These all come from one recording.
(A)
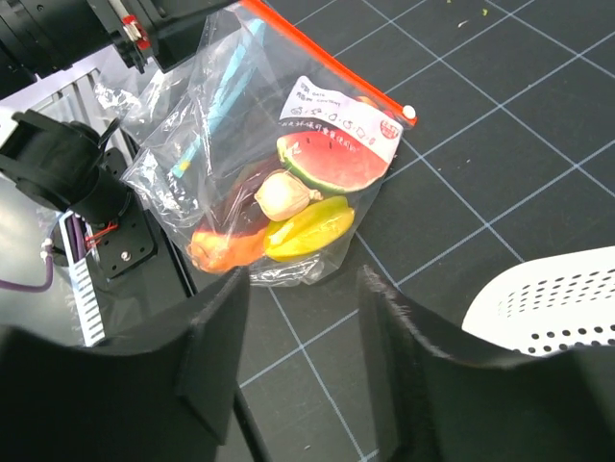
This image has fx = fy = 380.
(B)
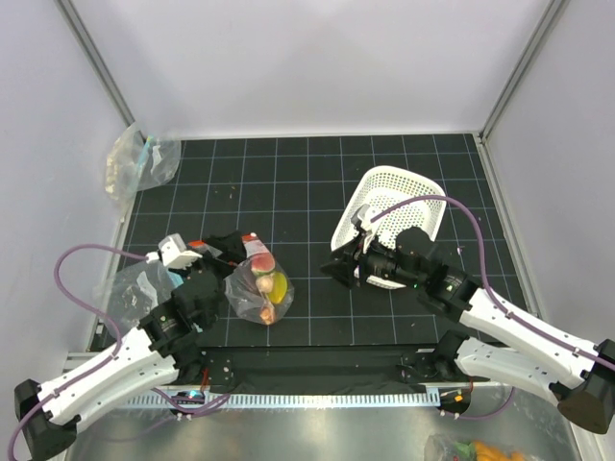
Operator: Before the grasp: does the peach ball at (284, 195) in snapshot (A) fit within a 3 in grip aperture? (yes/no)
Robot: yes
